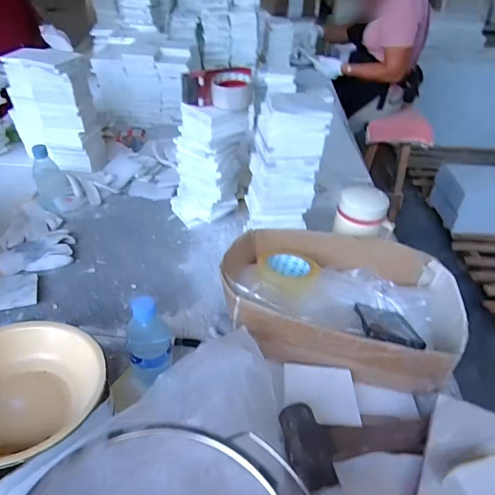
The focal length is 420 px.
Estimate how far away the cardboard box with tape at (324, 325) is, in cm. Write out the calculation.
Endpoints: (222, 278), (469, 332)
True size: about 42.6 cm
Size in the image = sqrt((469 - 222)^2 + (332 - 278)^2) = 253 px
Distance = focal length * true size / size in the image = 420 * 42.6 / 253 = 70.7 cm
